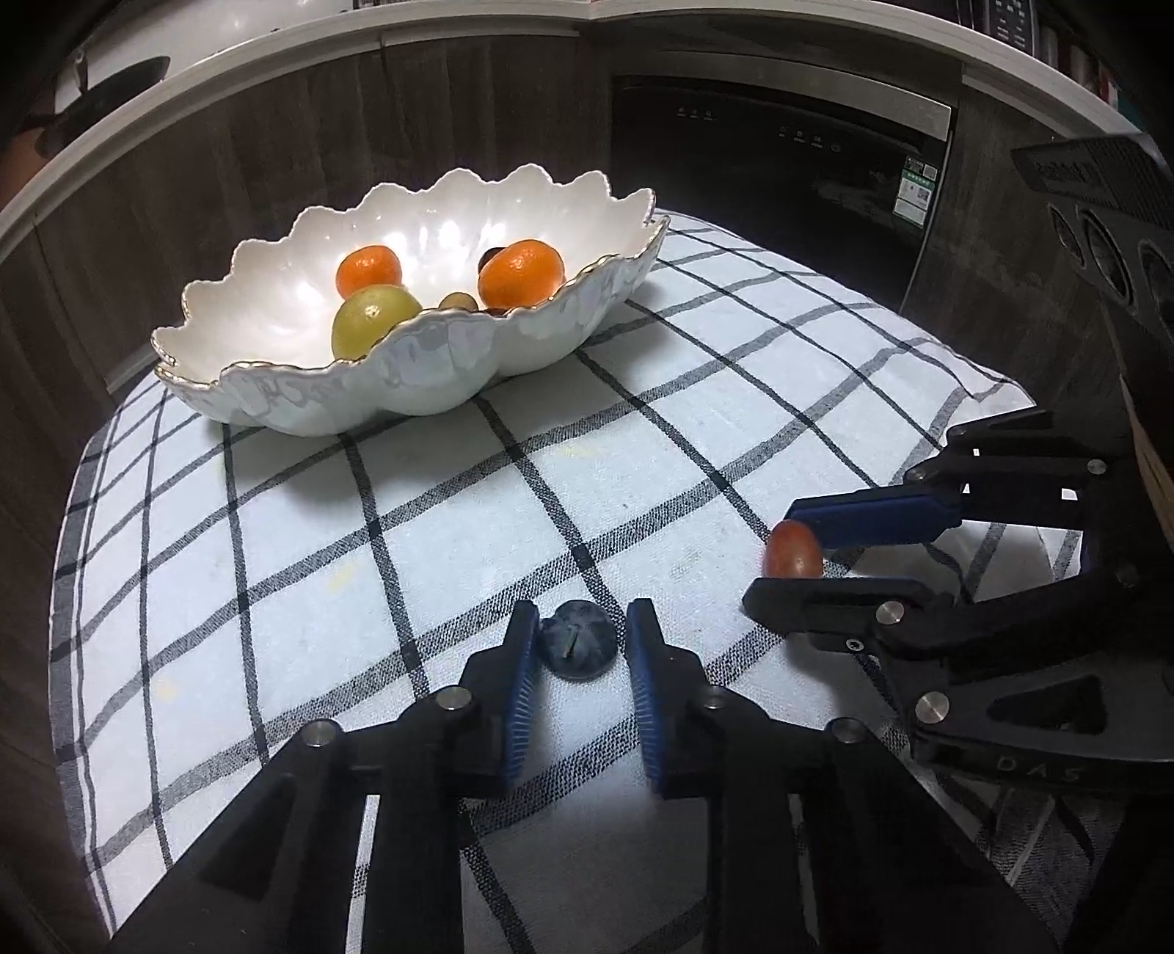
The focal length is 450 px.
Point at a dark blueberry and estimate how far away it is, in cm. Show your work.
Location: (578, 635)
Opposite edges: (543, 663), (612, 620)
Apparent size = sqrt((612 - 543)**2 + (663 - 620)**2) = 81 px
True size ~ 2.2 cm
Depth = focal length * true size / apparent size = 450 * 2.2 / 81 = 12.2 cm
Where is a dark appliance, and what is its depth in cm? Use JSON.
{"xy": [779, 146], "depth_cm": 43.2}
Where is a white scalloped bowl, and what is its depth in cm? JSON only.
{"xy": [411, 366], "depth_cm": 12.6}
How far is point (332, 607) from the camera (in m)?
0.132
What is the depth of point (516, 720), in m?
0.076
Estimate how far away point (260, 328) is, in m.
0.221
